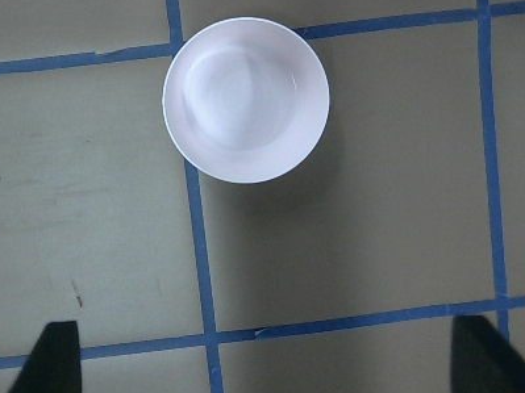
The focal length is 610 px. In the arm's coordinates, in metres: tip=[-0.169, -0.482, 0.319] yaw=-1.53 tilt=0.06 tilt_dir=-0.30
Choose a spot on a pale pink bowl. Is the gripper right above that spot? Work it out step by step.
Pale pink bowl: pixel (244, 101)
Spot straight below the gripper: (226, 169)
Error right in the picture ≈ 0.016 m
Error up in the picture ≈ 0.048 m
Picture right, in the arm's axes = (cos(yaw), sin(yaw)) = (cos(-1.53), sin(-1.53)) = (0.041, -0.999)
Picture up, in the arm's axes = (-sin(yaw), cos(yaw)) = (0.999, 0.041)
Move = error right × picture right + error up × picture up = 0.016 × (0.041, -0.999) + 0.048 × (0.999, 0.041) = (0.049, -0.014) m
Goal = tip + move = (-0.169, -0.482) + (0.049, -0.014) = (-0.120, -0.496) m
Length of the move = √(0.049² + (-0.014)²) = 0.051 m
Lined up (within 0.02 m)? 0.051 ≥ 0.02, so no
